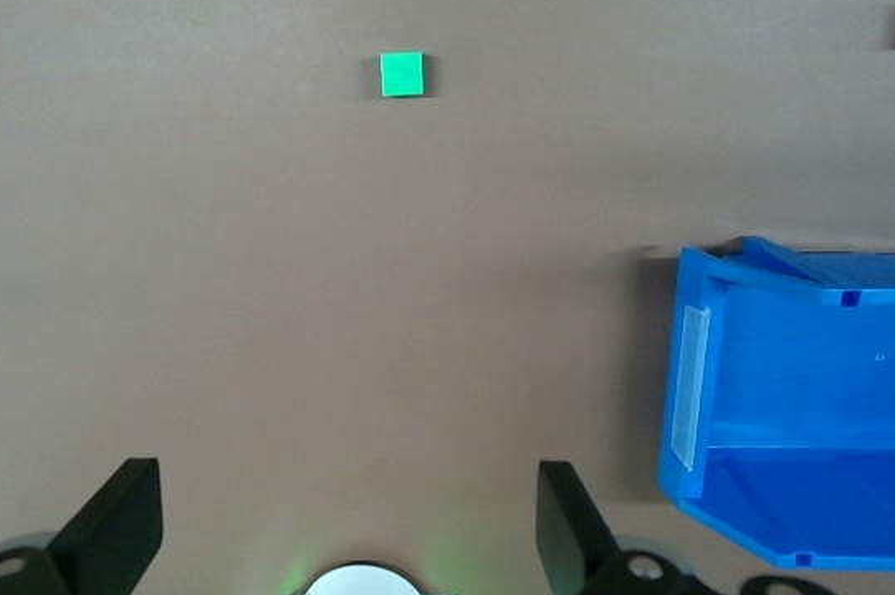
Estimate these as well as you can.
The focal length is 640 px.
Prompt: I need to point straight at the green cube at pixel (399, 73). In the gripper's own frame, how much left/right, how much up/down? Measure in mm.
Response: right by 18, up by 187

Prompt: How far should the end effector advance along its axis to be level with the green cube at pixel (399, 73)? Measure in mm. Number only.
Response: 403

